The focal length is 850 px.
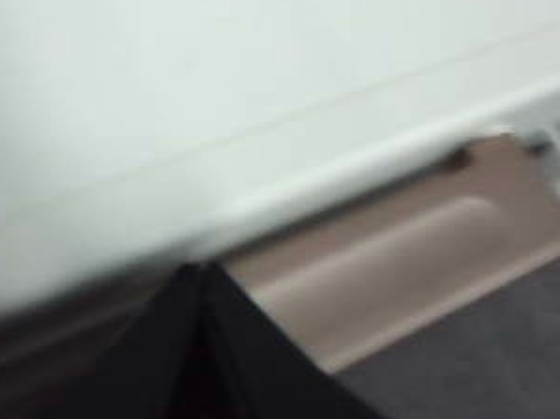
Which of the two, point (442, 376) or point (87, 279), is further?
point (442, 376)

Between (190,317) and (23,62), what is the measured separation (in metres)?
0.05

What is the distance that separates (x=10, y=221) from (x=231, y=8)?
0.06m

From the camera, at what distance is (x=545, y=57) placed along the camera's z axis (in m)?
0.17

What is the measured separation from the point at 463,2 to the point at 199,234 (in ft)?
0.24

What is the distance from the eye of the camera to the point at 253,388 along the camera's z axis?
0.306 ft

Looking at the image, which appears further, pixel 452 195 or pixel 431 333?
pixel 431 333

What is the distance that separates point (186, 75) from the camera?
13.8 centimetres

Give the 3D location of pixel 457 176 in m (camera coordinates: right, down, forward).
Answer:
(0.033, -0.006, 0.165)

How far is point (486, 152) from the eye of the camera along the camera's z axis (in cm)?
17.0

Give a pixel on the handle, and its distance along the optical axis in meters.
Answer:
(412, 253), 0.154 meters

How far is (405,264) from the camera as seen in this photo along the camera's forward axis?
0.500 ft

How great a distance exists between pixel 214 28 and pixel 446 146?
0.05 meters

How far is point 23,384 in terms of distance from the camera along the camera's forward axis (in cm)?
12.6

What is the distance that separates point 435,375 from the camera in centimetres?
36.3

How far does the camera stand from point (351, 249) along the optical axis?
15.0cm

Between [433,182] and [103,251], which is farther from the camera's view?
[433,182]

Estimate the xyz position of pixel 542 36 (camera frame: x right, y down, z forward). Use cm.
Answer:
(5.0, -3.3, 16.6)
